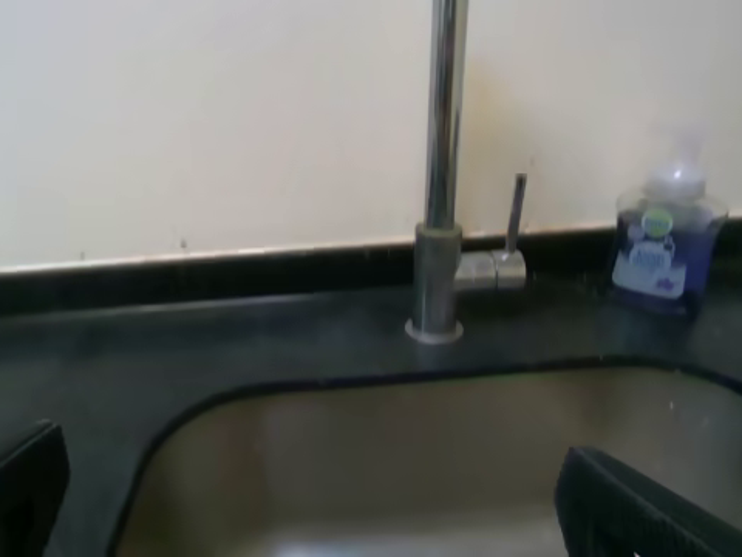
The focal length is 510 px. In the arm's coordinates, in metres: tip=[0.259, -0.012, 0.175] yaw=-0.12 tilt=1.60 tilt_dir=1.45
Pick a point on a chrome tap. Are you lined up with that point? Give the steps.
Chrome tap: at (441, 170)
Spot straight below the gripper: below the image
Error right in the image: about 0.087 m
Error up in the image: about 0.303 m
Image right, in the arm's axes = (cos(yaw), sin(yaw)) = (cos(-0.12), sin(-0.12)) = (0.993, -0.120)
Image up, in the arm's axes = (-sin(yaw), cos(yaw)) = (0.120, 0.993)
Move = error right * image right + error up * image up = 0.087 * (0.993, -0.120) + 0.303 * (0.120, 0.993) = (0.123, 0.290) m
Goal = tip + move = (0.259, -0.012) + (0.123, 0.290) = (0.382, 0.278) m
Distance to move = sqrt(0.123^2 + 0.290^2) = 0.315 m
Lined up (within 0.02 m)? 0.315 >= 0.02, so no
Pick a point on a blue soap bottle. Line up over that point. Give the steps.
Blue soap bottle: at (662, 245)
Spot straight below the gripper: below the image
Error right in the image: about 0.277 m
Error up in the image: about 0.326 m
Image right, in the arm's axes = (cos(yaw), sin(yaw)) = (cos(-0.12), sin(-0.12)) = (0.993, -0.120)
Image up, in the arm's axes = (-sin(yaw), cos(yaw)) = (0.120, 0.993)
Move = error right * image right + error up * image up = 0.277 * (0.993, -0.120) + 0.326 * (0.120, 0.993) = (0.314, 0.290) m
Goal = tip + move = (0.259, -0.012) + (0.314, 0.290) = (0.573, 0.278) m
Distance to move = sqrt(0.314^2 + 0.290^2) = 0.427 m
Lined up before moving (within 0.02 m)? 0.427 >= 0.02, so no
